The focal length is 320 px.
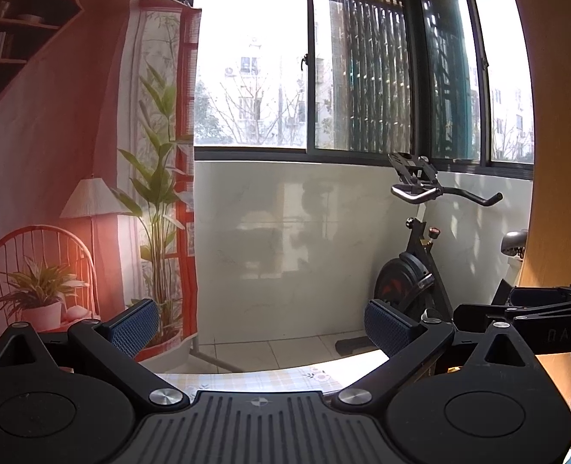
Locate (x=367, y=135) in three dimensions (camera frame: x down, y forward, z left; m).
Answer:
(-0.590, 1.883, -0.511)

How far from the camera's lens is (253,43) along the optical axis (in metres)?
1.57

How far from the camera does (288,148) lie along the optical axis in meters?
1.74

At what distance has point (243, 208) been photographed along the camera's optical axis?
1579 mm

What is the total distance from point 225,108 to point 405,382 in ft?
5.69

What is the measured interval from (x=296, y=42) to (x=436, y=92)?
96.0 centimetres

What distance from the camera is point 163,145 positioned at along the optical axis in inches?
44.99

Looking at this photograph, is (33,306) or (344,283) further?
(344,283)

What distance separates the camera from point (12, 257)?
673 mm

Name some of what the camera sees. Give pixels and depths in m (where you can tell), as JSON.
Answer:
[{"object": "window", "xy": [296, 64]}, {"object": "checked tablecloth", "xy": [266, 378], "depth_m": 0.684}, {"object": "exercise bike", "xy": [416, 262], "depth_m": 1.408}, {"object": "wooden panel", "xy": [558, 107]}, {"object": "printed backdrop", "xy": [30, 151], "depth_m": 0.686}]

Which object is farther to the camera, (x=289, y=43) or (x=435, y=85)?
(x=435, y=85)

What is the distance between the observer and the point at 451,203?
4.987 ft

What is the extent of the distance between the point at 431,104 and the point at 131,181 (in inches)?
72.49

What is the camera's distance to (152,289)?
3.822ft

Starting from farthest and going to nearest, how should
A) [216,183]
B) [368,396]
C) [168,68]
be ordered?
1. [216,183]
2. [168,68]
3. [368,396]

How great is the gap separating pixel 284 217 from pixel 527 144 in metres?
1.27

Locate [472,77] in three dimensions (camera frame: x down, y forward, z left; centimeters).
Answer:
(-86.0, 145.2, -108.3)

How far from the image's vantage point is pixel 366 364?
738 mm
